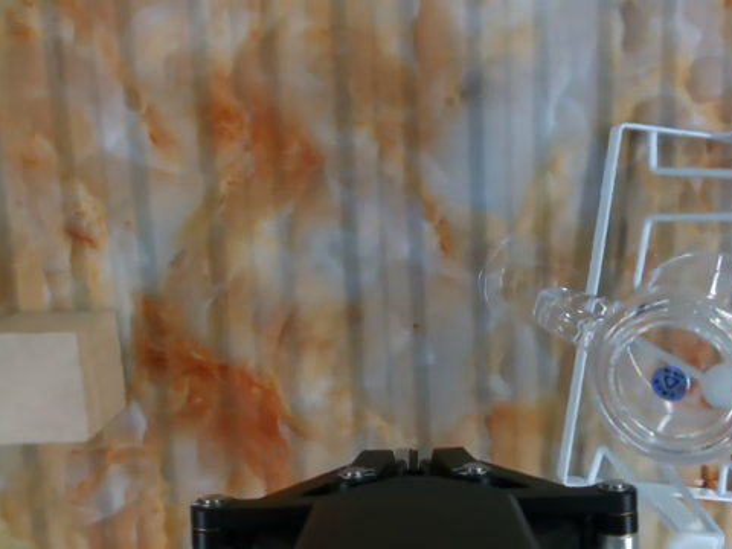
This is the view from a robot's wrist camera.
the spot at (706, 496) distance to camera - 45.0 centimeters.
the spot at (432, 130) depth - 42.1 centimeters.
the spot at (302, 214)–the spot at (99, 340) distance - 13.6 centimeters.
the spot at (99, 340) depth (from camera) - 40.3 centimeters.
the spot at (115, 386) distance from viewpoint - 42.2 centimeters.
